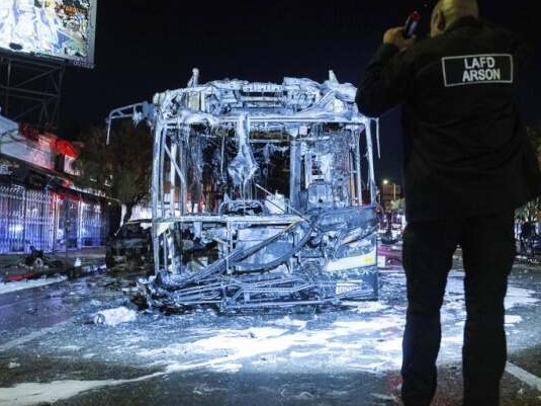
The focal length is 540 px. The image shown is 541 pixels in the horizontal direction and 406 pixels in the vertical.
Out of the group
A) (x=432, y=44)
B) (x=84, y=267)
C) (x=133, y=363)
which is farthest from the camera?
(x=84, y=267)

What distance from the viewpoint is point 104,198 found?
32.3m

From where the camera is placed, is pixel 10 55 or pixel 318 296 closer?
pixel 318 296

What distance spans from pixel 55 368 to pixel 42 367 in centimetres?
13

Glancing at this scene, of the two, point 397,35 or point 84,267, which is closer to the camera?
point 397,35

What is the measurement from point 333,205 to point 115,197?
70.2 feet

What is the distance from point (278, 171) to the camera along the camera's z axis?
926 cm

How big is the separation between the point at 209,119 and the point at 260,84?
3.34ft

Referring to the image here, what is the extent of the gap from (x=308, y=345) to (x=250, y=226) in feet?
8.87

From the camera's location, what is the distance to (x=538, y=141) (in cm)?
4096

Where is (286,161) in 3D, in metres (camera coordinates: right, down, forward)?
(0.28, -0.69, 9.06)

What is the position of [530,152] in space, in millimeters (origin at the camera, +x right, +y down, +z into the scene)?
(1269, -247, 2584)

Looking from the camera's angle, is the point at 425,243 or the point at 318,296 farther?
the point at 318,296

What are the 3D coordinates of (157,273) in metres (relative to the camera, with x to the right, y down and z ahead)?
(-1.49, 0.94, 7.25)

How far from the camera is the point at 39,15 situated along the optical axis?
79.7ft

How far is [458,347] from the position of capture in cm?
448

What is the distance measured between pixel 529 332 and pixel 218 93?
203 inches

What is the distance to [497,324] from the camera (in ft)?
7.68

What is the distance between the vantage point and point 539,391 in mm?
3177

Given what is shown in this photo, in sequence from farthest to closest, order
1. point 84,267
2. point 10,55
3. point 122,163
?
point 122,163
point 10,55
point 84,267

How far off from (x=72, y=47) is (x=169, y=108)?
19.9m

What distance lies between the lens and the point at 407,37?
2.81 metres

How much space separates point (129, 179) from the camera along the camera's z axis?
27.1 metres
